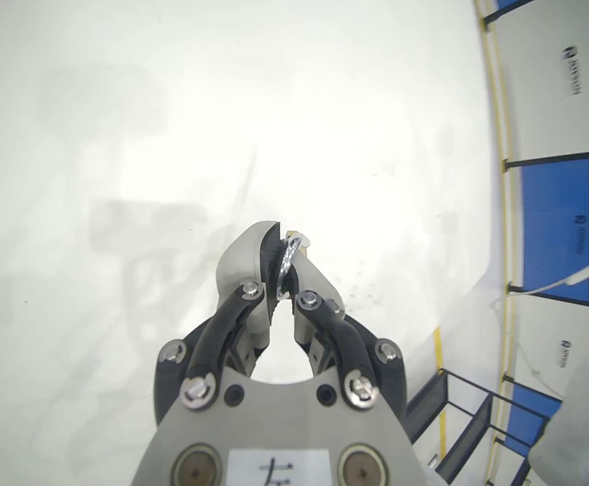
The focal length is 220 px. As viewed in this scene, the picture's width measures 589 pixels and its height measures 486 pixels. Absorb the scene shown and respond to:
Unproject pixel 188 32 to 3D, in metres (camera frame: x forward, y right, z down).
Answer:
(0.144, -0.068, -0.148)

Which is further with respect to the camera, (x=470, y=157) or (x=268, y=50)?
(x=470, y=157)

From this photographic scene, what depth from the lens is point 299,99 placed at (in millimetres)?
195

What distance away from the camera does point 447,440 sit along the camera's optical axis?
7.280 feet

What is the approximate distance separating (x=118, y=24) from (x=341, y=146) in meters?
0.197

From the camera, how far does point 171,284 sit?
0.526ft

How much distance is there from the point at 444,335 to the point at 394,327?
211.0 cm

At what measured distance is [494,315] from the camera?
249.8 centimetres

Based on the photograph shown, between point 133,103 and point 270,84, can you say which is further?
point 270,84

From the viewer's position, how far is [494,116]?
203.0cm

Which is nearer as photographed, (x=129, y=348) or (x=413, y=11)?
(x=129, y=348)

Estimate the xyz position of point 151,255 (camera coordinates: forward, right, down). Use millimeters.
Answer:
(152, -94, 8)

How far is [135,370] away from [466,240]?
0.538 metres

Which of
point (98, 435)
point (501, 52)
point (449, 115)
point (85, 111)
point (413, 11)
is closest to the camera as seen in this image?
point (85, 111)

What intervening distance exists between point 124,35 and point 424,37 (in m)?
0.365

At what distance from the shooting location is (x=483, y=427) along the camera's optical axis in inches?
62.13

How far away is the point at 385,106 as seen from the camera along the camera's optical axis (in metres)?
0.254

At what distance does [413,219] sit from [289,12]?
27.8 centimetres

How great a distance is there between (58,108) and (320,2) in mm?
237

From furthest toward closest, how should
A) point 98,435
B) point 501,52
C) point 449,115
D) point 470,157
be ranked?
point 501,52
point 470,157
point 449,115
point 98,435

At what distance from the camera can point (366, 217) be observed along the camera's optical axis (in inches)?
10.13

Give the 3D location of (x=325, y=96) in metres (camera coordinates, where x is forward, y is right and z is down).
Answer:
(0.209, 0.038, -0.142)

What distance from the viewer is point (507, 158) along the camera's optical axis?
2215mm
